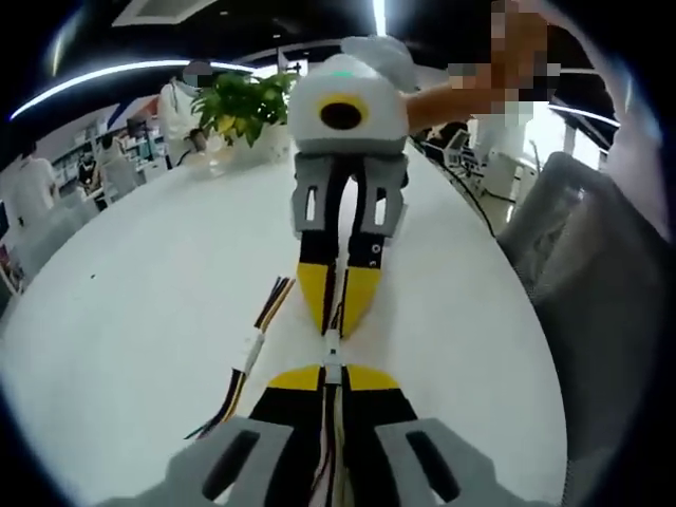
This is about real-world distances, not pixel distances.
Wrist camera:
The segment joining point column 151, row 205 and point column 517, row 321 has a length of 719mm.
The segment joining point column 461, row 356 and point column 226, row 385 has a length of 163mm.
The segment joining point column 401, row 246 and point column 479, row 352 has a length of 142mm.
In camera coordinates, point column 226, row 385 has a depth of 118mm.
